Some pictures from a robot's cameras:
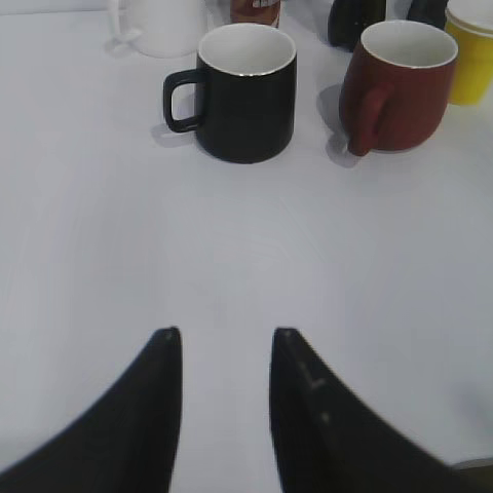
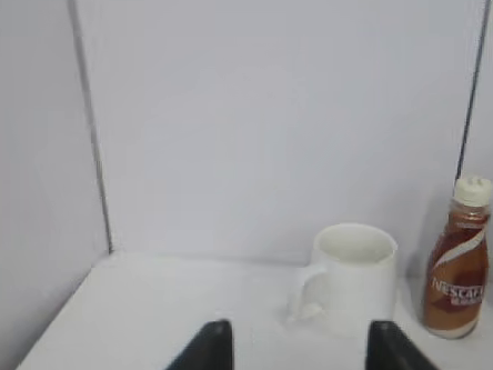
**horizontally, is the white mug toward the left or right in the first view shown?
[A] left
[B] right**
A

